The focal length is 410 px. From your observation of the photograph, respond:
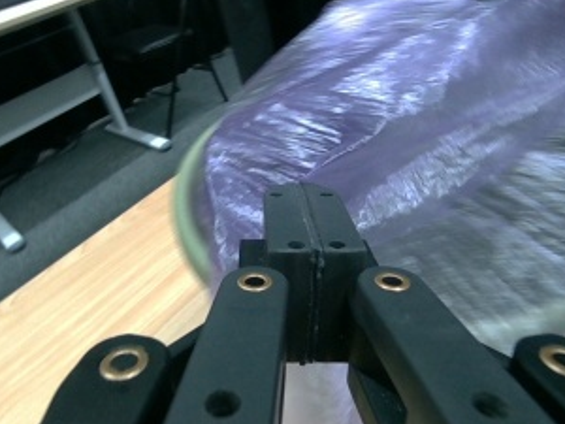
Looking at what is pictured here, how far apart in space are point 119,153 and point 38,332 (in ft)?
5.763

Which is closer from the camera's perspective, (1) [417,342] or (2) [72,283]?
(1) [417,342]

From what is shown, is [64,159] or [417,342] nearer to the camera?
[417,342]

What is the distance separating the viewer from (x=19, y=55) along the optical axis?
1.774m

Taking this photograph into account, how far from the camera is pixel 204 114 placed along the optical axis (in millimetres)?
2210

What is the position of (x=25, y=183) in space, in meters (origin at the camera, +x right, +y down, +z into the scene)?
(-1.249, -0.137, 1.923)

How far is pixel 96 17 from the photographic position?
6.563ft

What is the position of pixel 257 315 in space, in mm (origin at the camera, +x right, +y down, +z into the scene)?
(-4, 17, 66)

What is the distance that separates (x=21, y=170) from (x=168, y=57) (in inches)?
40.36

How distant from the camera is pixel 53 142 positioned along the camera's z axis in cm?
211.2

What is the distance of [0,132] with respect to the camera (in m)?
1.726

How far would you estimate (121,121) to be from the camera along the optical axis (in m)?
2.108

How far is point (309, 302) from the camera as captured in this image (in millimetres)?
87

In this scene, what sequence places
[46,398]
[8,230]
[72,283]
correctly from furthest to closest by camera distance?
1. [8,230]
2. [72,283]
3. [46,398]

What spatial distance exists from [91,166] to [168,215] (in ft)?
5.434

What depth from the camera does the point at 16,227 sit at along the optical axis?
65.89 inches

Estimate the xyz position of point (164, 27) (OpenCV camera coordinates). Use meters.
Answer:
(-0.589, -0.921, 2.010)

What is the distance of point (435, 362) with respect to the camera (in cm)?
5.7

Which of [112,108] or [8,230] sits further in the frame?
[112,108]

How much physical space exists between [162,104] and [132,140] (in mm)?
372

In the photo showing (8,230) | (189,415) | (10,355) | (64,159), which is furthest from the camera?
(64,159)

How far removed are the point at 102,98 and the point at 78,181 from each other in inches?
18.72

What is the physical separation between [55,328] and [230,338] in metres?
0.422
